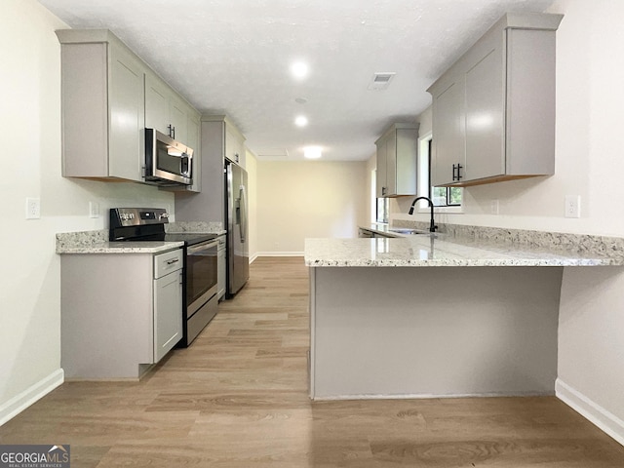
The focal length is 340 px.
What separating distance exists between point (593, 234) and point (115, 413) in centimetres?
272

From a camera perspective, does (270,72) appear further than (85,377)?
Yes

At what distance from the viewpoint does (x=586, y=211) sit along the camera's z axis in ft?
5.97

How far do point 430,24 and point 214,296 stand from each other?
309 centimetres

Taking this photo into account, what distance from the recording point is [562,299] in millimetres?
2045

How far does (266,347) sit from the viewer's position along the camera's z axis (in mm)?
2855

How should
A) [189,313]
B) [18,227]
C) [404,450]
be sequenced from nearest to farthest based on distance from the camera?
[404,450] < [18,227] < [189,313]

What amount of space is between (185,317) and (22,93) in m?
1.81

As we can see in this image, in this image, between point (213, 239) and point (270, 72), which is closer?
point (270, 72)

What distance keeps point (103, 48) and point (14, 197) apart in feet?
3.68

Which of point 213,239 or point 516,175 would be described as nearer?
point 516,175

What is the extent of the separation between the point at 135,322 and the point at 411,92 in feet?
10.6

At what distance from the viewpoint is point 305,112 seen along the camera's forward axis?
425cm

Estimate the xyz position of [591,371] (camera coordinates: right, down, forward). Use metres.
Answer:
(1.49, 0.74, 1.84)

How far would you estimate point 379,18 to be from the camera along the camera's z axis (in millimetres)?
2180

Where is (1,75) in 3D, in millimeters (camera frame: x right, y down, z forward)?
(-1609, -821, 1786)

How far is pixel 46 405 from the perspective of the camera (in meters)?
1.98

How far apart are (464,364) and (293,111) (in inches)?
131

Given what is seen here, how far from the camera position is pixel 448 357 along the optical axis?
6.70 feet

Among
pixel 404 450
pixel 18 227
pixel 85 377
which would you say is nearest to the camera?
pixel 404 450

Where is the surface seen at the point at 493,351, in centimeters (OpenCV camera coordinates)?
(108, 70, 205)

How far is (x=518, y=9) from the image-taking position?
2100 mm

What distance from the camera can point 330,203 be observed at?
27.7 ft
